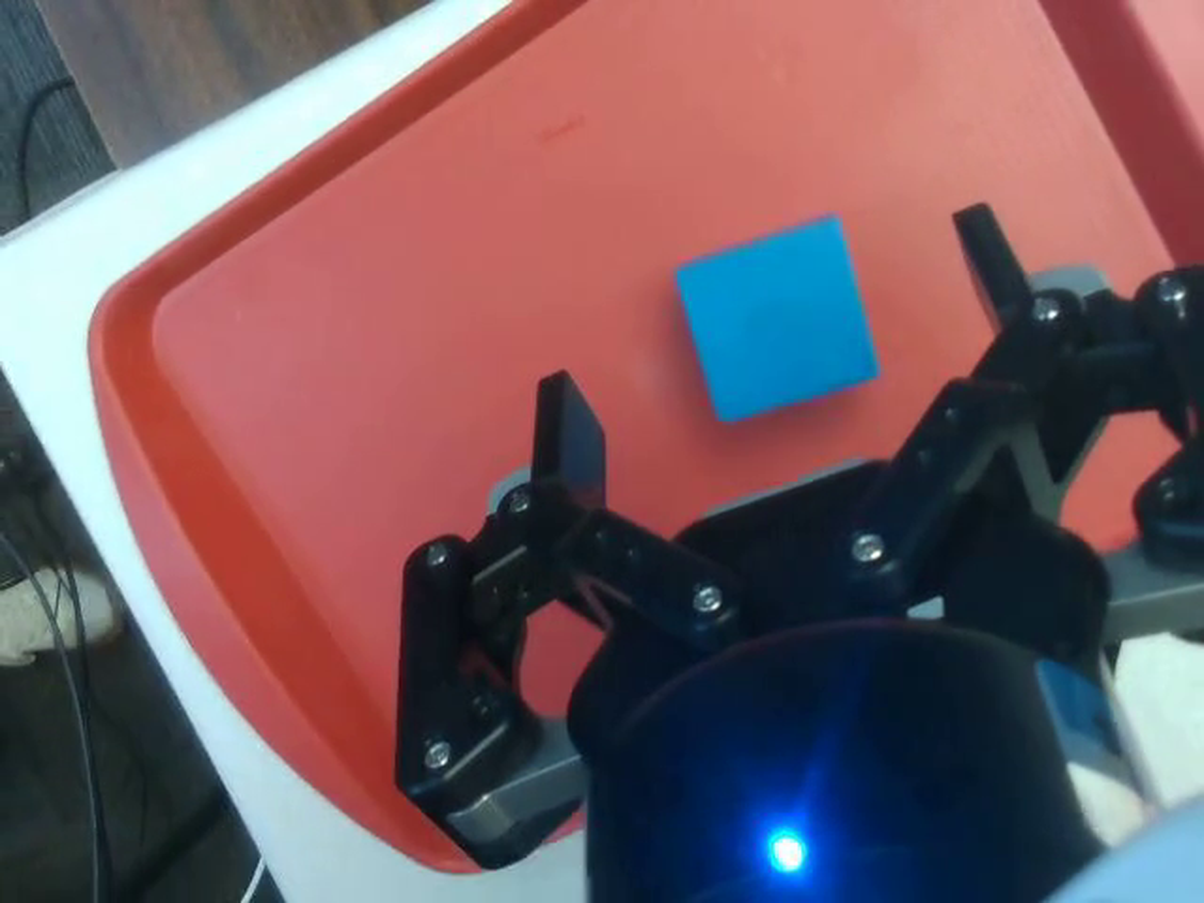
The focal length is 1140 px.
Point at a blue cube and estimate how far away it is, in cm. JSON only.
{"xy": [776, 315], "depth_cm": 34.7}
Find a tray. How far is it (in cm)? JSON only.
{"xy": [315, 371], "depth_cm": 41.6}
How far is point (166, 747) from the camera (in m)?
1.330
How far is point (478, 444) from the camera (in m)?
0.413
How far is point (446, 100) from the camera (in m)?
0.384
